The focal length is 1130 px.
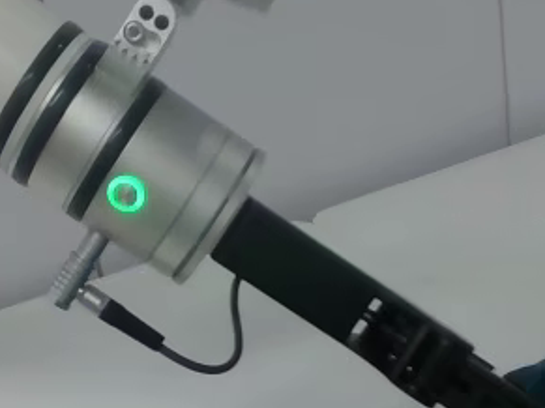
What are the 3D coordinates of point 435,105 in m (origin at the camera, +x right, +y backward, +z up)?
(0.132, -0.943, 0.080)

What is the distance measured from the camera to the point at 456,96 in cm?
94.9

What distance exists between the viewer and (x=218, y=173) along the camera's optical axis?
0.433m

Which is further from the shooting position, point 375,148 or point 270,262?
point 375,148

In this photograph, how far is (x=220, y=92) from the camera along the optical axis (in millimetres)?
855

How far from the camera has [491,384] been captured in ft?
1.571

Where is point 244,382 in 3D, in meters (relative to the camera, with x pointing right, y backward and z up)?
(-0.016, -0.654, -0.104)

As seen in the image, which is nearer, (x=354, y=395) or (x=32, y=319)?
(x=354, y=395)

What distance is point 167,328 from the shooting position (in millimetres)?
741

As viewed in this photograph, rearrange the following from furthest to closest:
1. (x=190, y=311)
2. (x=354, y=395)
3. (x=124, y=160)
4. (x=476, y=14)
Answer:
(x=476, y=14), (x=190, y=311), (x=354, y=395), (x=124, y=160)

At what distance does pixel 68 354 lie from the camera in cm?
72.8

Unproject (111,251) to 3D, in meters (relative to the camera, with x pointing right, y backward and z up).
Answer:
(-0.124, -0.866, -0.037)

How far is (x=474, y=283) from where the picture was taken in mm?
733

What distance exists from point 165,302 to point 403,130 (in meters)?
0.270

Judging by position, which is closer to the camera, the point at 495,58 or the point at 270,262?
the point at 270,262

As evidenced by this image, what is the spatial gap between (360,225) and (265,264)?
41.7 centimetres

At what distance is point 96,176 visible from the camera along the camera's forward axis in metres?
0.424

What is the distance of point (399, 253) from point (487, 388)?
0.325m

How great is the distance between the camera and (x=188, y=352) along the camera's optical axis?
703 millimetres

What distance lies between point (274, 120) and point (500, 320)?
0.279 metres

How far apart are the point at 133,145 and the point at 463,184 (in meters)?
0.528

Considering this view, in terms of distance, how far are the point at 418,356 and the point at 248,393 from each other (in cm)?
19.4

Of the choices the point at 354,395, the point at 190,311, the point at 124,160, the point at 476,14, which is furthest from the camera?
the point at 476,14
